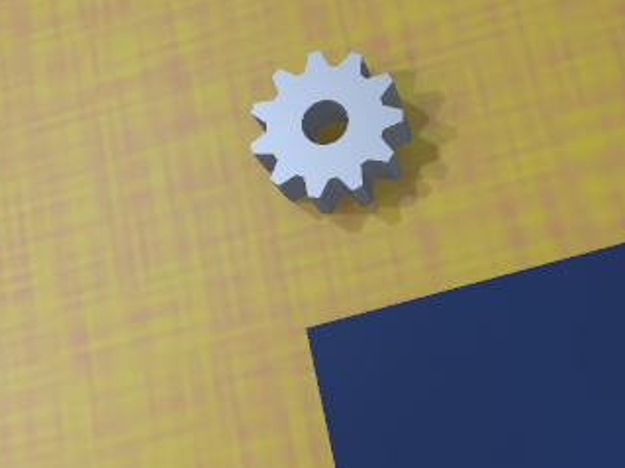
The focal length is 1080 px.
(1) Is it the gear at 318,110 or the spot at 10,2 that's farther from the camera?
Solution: The spot at 10,2
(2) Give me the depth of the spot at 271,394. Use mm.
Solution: Around 279 millimetres
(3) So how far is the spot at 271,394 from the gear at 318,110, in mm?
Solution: Around 76 millimetres
